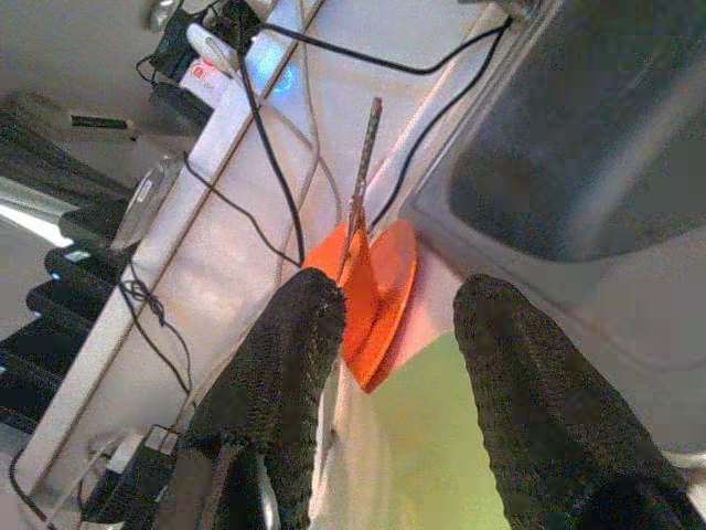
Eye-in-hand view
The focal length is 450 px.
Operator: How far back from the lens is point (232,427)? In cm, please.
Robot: About 6.1 centimetres.
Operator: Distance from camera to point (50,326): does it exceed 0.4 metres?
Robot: Yes.
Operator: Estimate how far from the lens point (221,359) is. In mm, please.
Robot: About 587 millimetres.
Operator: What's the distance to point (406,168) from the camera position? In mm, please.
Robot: About 529 millimetres.
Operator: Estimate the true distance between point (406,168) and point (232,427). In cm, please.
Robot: About 49.5 centimetres.
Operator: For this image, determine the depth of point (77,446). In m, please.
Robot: About 0.628 metres.
